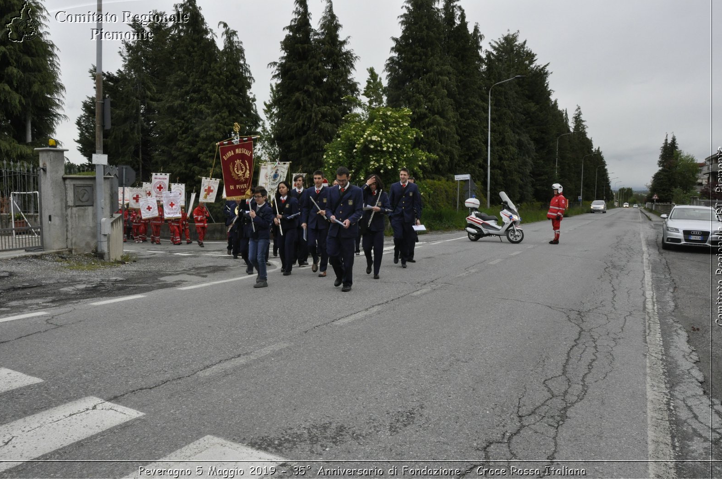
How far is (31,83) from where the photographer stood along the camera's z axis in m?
29.8

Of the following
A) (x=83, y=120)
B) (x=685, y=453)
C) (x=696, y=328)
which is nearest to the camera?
(x=685, y=453)

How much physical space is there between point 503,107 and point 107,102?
4303 cm

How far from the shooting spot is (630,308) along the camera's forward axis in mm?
7577

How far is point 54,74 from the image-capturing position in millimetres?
31056

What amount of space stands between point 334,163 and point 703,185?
55.0 metres

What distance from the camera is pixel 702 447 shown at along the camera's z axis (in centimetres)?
336

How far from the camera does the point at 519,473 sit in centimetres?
296

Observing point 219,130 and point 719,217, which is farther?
point 219,130

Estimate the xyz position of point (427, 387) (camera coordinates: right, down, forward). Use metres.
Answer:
(0.51, 1.15, 4.17)

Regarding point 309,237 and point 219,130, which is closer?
point 309,237

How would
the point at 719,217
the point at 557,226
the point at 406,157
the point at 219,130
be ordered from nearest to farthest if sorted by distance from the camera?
1. the point at 719,217
2. the point at 557,226
3. the point at 406,157
4. the point at 219,130

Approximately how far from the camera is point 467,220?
60.8ft

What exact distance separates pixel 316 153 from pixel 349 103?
4872mm

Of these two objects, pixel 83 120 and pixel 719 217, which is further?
pixel 83 120

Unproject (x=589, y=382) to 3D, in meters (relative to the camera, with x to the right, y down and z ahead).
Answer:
(1.88, 1.18, 4.44)

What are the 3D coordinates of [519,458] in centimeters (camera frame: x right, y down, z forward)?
(92, 127, 313)

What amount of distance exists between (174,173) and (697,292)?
119ft

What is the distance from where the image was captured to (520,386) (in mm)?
4289

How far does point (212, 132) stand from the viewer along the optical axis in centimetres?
3738

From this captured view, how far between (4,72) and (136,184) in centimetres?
1475

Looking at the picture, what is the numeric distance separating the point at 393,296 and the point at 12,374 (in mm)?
4838

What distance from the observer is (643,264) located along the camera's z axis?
12.8 m
